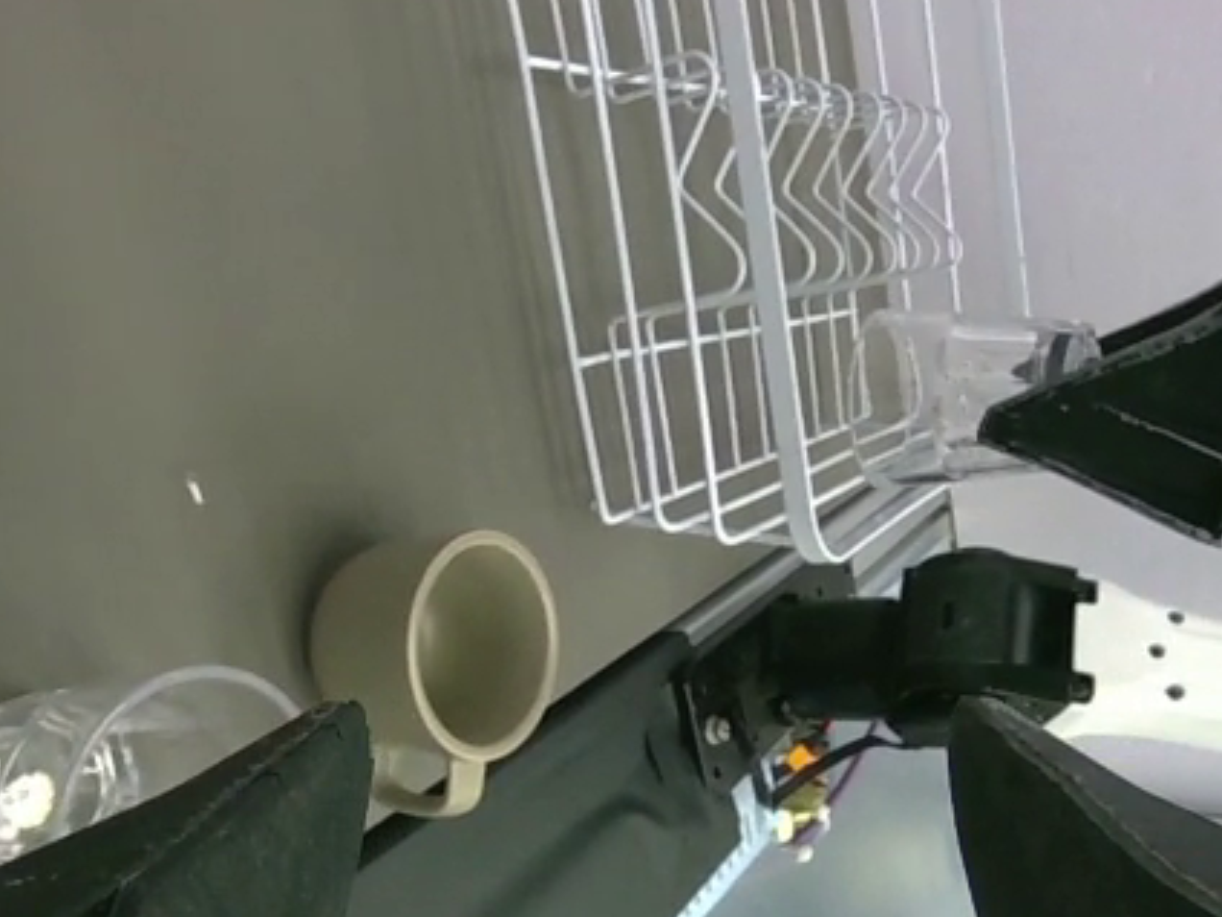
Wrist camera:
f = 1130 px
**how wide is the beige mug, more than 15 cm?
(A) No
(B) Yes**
A

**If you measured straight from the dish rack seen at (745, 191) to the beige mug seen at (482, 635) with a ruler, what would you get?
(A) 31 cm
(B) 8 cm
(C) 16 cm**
C

